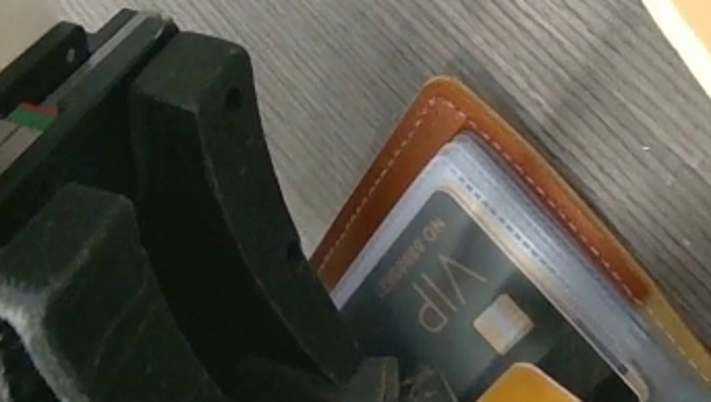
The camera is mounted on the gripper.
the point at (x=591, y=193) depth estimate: 16 cm
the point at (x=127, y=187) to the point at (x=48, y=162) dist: 2 cm
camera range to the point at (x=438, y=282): 17 cm
